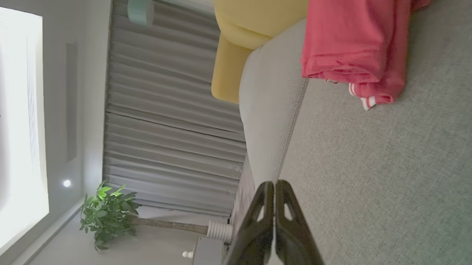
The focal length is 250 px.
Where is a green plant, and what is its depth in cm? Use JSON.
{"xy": [108, 214], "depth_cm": 306.7}
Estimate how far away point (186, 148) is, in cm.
381.4
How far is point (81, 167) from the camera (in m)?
3.646
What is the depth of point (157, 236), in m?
3.481
